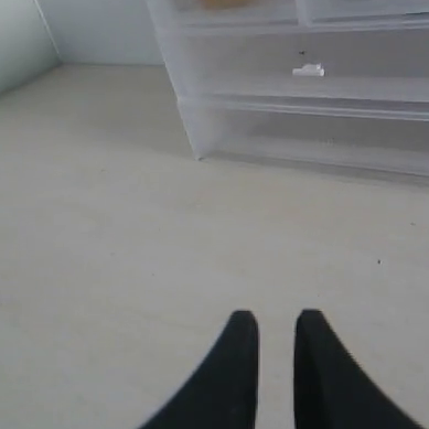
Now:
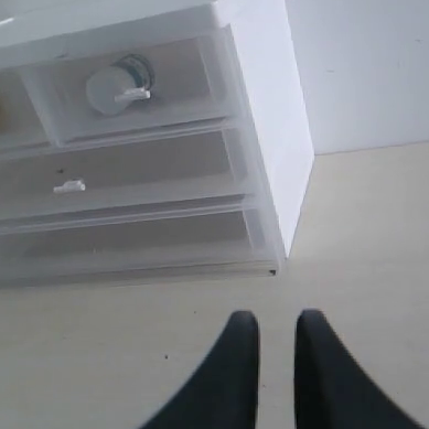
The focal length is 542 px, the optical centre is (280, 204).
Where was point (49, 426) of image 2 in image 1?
[263, 297]
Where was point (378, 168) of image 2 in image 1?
out of view
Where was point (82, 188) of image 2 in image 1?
[320, 73]
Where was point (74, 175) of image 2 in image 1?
[315, 59]
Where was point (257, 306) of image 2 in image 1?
out of view
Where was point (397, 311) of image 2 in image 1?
out of view
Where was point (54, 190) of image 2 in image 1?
[293, 71]
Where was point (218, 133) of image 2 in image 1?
out of view
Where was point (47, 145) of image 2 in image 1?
[295, 22]
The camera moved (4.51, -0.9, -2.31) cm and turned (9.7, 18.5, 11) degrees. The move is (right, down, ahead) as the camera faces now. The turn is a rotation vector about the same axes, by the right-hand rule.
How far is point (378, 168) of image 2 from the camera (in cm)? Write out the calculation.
Match in image 1: out of view, so can't triangulate
Estimated depth ≈ 62.6 cm
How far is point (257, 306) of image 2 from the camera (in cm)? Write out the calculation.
Match in image 1: out of view, so can't triangulate
Estimated depth ≈ 44.9 cm
